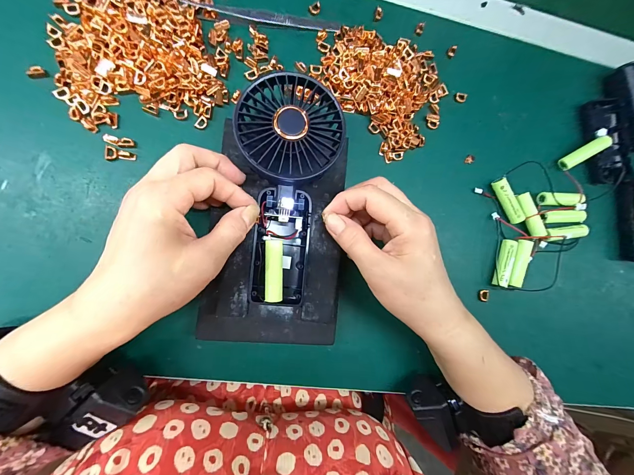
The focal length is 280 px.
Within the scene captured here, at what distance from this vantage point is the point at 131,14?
24.3cm

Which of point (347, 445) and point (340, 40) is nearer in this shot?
point (347, 445)

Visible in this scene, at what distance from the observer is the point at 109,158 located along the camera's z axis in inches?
9.38

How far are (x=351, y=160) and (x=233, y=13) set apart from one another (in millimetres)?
179

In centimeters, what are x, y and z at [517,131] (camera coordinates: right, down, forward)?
(23.3, -12.3, 32.1)

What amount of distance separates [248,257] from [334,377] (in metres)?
0.147

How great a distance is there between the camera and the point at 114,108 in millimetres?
243

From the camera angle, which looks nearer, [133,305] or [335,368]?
[133,305]

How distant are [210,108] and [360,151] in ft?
0.486

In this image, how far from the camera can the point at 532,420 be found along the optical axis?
0.220 m

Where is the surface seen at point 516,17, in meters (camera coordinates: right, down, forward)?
(0.242, -0.266, 0.335)

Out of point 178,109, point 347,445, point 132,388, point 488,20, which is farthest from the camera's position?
point 488,20

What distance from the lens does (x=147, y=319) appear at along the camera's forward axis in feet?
0.548

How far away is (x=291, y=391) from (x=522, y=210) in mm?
308

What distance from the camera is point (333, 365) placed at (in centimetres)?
26.9

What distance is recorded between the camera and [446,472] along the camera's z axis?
0.572 metres

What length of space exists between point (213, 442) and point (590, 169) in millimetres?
480

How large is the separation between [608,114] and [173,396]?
59.0cm

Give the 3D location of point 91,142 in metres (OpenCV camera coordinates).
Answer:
(-0.194, -0.082, 0.238)

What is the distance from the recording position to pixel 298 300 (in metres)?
0.227

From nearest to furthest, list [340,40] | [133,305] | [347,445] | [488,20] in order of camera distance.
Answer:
1. [133,305]
2. [347,445]
3. [340,40]
4. [488,20]

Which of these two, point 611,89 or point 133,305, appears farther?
point 611,89

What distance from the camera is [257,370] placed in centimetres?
26.0
